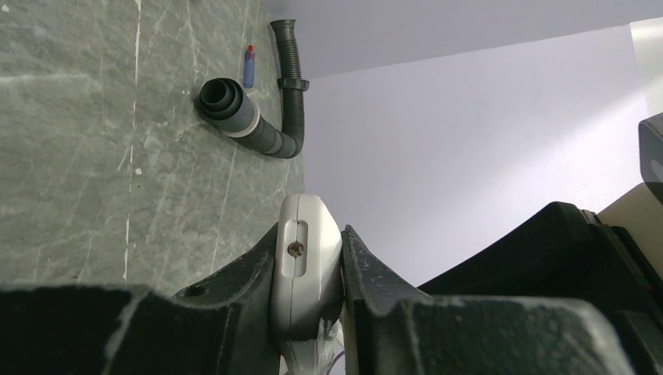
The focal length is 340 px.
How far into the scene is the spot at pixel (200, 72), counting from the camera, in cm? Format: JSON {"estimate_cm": 40.4}
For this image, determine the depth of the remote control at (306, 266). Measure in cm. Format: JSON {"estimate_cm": 10.0}
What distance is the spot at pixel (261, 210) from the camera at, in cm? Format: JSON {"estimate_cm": 55.1}
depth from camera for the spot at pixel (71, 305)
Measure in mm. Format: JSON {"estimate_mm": 32}
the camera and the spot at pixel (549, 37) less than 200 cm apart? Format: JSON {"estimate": true}
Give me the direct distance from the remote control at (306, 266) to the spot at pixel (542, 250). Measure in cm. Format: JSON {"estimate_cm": 10.9}
